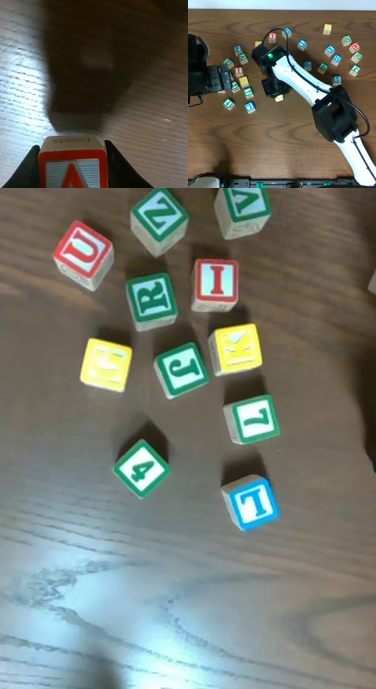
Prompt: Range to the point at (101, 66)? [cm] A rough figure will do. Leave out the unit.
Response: 9

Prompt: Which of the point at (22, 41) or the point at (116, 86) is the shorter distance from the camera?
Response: point at (22, 41)

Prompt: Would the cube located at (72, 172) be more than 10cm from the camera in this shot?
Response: No.

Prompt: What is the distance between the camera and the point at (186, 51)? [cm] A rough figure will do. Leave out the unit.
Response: 9

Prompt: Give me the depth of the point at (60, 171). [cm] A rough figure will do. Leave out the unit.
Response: 7

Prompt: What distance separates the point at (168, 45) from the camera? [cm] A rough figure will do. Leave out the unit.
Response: 9

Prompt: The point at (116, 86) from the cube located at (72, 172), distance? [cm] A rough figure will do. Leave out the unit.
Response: 5

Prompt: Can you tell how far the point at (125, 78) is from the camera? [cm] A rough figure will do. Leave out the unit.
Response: 10

